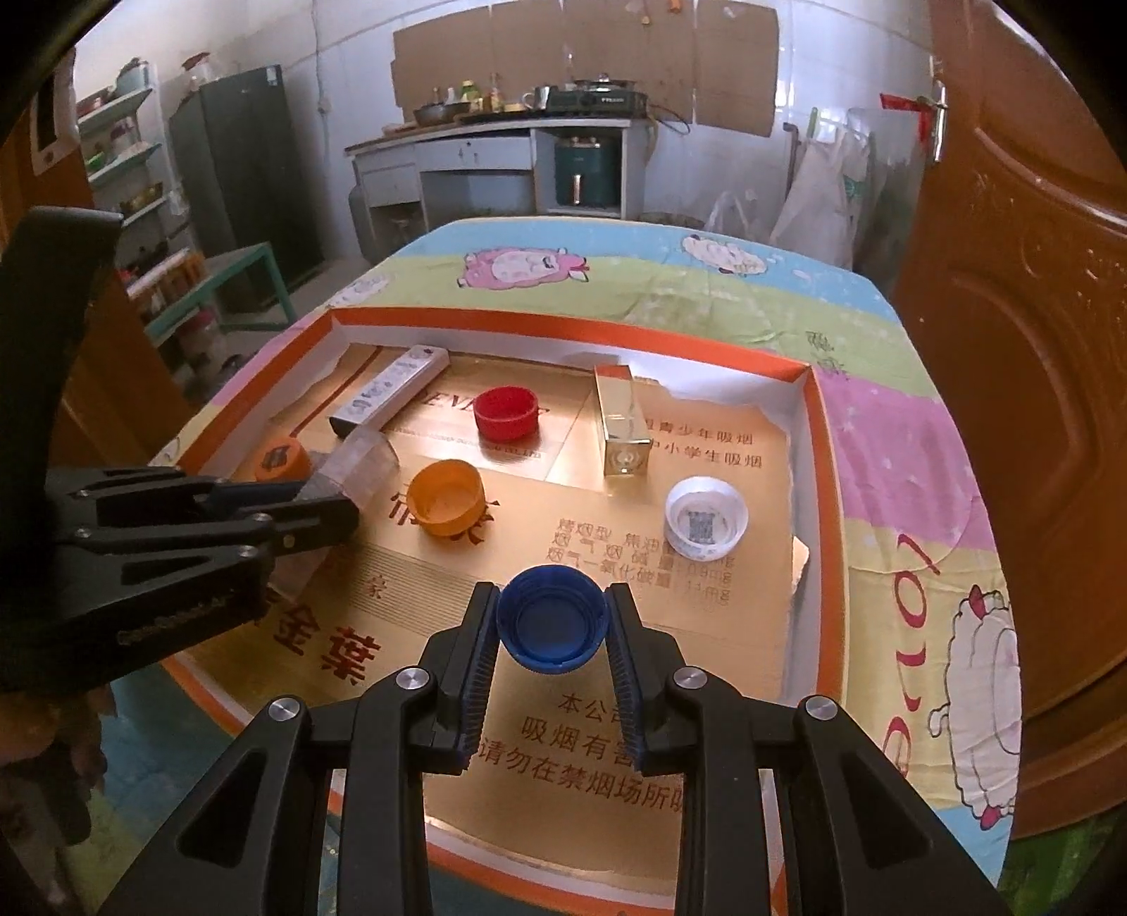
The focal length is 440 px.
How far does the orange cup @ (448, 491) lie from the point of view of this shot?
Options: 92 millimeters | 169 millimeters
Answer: 169 millimeters
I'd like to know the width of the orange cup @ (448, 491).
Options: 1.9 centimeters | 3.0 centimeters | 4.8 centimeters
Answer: 3.0 centimeters
